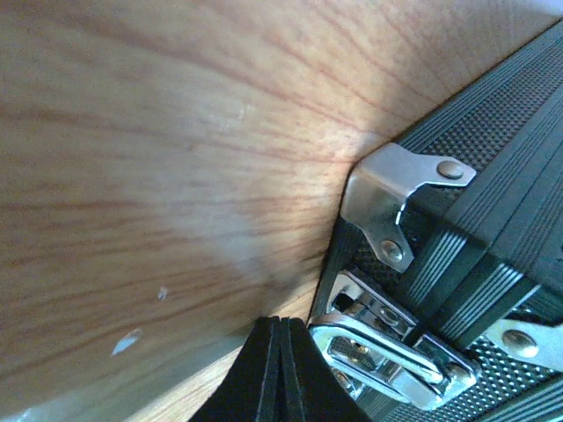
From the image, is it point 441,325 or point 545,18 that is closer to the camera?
point 441,325

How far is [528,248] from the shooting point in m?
0.07

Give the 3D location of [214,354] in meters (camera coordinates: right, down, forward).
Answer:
(-0.015, 0.034, 0.082)

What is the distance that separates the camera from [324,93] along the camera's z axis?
0.178 feet

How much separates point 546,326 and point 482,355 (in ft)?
0.06

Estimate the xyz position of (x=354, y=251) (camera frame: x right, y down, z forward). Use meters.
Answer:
(0.021, 0.011, 0.097)

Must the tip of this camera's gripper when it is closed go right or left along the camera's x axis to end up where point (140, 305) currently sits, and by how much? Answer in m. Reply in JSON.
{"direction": "left", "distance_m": 0.021}

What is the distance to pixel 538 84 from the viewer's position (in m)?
0.12

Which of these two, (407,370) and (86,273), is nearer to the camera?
(86,273)

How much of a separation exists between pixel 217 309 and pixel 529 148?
0.09 meters

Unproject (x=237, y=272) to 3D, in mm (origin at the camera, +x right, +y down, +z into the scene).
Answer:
(-8, 12, 67)

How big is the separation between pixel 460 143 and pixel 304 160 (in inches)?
2.17

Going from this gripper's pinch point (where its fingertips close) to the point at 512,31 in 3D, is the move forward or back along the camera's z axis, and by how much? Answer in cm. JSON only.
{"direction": "forward", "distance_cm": 2.7}

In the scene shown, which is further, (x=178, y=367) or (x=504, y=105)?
(x=504, y=105)

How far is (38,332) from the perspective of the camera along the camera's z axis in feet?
0.13

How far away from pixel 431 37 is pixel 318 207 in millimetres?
44

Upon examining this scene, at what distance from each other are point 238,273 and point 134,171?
37 mm

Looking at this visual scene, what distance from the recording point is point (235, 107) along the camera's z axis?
0.136 ft

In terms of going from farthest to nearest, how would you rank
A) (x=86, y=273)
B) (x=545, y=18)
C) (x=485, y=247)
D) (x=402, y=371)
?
(x=545, y=18) > (x=402, y=371) > (x=485, y=247) > (x=86, y=273)

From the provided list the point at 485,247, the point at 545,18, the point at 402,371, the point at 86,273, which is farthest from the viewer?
the point at 545,18

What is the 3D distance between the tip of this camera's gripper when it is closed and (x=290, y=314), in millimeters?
18

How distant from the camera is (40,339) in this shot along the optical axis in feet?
0.13

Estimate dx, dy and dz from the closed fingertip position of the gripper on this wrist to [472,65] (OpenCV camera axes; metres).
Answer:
(0.062, -0.082, 0.014)

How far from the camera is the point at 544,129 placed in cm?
9.9

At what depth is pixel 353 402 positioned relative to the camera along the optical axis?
5.3 cm

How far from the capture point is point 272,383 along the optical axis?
65mm
